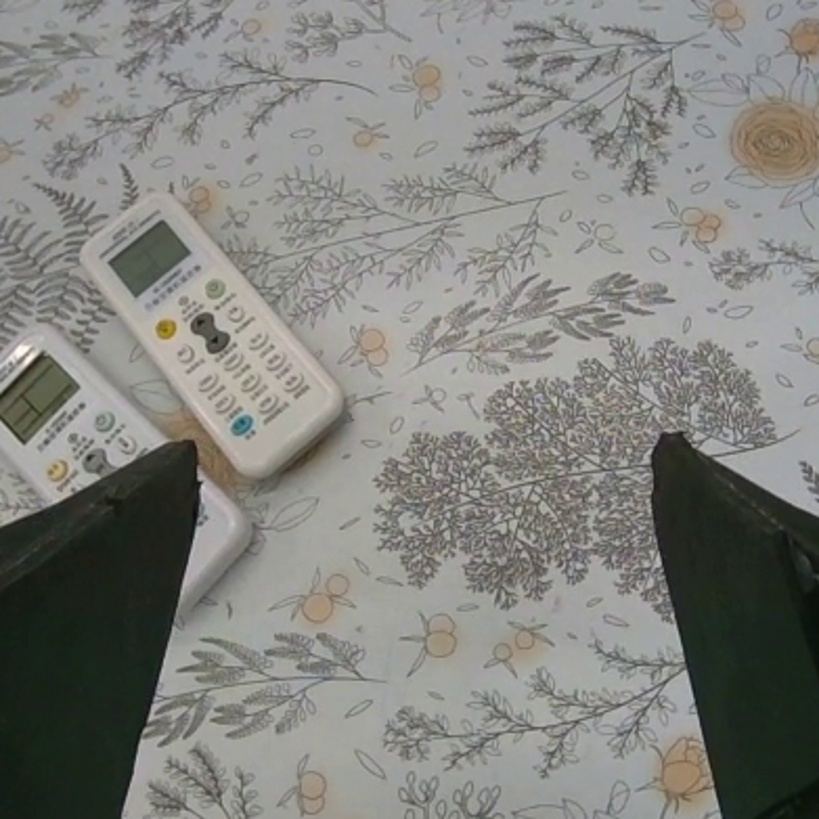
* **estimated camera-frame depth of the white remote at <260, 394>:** 12.3 inches
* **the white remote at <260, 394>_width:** 1.9 inches
